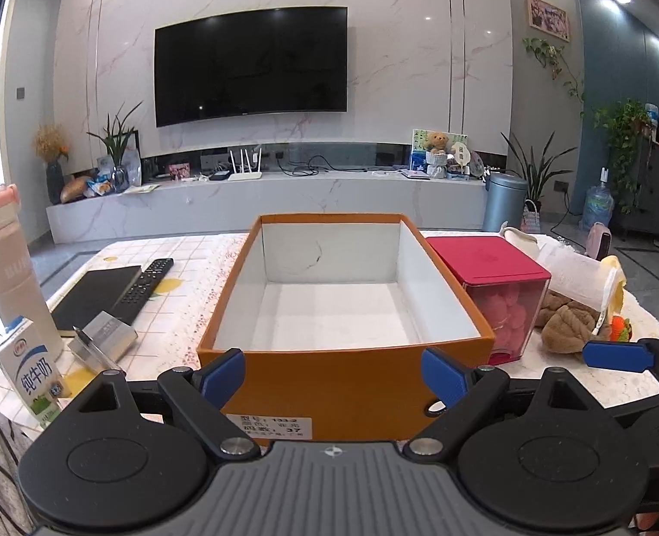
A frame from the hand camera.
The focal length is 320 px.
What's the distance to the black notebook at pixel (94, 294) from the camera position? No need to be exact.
44 centimeters

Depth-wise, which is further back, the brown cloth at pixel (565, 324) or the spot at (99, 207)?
the spot at (99, 207)

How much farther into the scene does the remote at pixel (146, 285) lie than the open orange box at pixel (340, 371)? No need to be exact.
26 centimeters

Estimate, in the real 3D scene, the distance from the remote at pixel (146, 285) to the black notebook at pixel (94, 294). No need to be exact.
10 centimeters

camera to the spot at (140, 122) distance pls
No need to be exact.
170 centimeters

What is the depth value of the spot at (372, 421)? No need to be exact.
23 centimeters

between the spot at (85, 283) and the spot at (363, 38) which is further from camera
the spot at (363, 38)

